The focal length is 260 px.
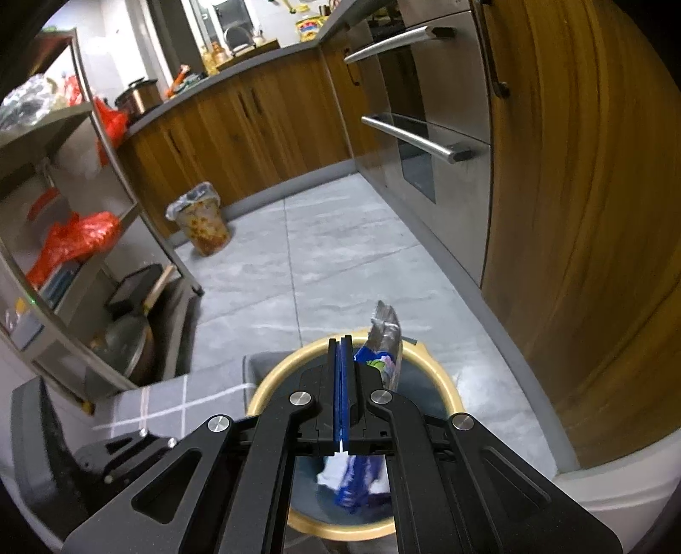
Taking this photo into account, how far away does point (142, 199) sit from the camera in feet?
3.666

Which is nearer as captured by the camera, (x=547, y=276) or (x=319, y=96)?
(x=547, y=276)

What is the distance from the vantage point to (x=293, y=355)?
1.102 feet

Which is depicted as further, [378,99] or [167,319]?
[167,319]

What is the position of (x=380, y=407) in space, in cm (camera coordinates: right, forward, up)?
(1.2, 7.5, -3.9)

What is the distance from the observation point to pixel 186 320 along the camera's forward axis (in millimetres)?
875

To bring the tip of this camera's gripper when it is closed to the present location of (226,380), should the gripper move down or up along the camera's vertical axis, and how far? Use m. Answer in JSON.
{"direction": "down", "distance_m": 0.122}

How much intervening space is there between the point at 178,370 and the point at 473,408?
85.3 centimetres

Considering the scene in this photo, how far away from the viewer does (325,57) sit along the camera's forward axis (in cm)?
87.9

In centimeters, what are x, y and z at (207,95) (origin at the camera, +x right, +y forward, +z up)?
(-63.8, 89.3, 88.4)

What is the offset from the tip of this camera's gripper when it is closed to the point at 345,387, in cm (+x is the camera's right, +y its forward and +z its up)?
(0.0, -4.1, -0.1)

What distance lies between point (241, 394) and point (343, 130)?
1278 mm

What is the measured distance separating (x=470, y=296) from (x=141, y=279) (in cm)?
97.9

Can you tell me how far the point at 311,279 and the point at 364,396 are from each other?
2.531ft

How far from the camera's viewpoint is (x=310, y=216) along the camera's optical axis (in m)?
1.152

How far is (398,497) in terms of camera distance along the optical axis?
0.150 ft

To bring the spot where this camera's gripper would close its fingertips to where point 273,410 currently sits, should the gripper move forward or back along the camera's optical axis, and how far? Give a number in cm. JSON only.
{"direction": "back", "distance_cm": 5.7}

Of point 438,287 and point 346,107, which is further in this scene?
point 346,107

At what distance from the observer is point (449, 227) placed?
56.3cm

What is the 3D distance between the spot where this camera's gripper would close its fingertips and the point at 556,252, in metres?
0.305

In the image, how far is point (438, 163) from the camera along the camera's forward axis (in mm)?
484

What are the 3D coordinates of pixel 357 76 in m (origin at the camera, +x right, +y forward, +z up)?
(0.051, 0.670, 0.675)

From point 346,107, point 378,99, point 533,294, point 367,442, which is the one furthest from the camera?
point 346,107

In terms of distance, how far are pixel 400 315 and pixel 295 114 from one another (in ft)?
3.490

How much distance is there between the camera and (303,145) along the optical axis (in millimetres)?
1200

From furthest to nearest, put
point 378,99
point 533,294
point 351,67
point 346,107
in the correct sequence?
point 346,107 > point 351,67 > point 378,99 > point 533,294

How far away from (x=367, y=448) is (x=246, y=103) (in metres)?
1.362
